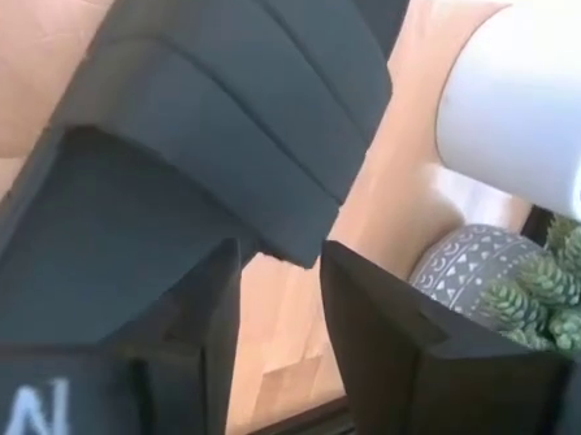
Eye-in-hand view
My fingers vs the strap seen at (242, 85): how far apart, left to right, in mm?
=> 11 mm left
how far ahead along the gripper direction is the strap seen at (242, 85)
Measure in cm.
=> 1.6 cm
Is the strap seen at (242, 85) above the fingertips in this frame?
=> yes
